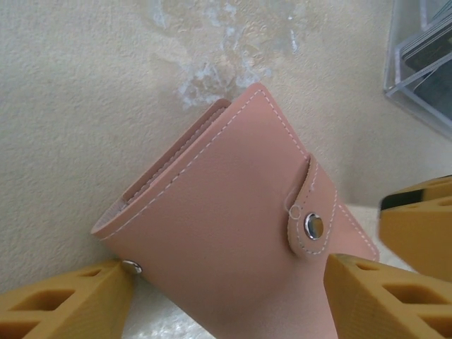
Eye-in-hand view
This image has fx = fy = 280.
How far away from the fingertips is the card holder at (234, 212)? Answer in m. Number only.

0.021

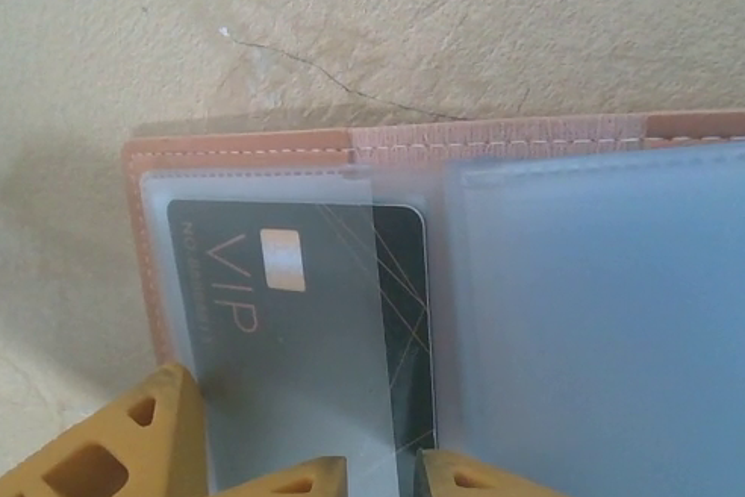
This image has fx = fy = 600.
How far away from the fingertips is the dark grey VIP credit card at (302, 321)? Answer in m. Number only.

0.031

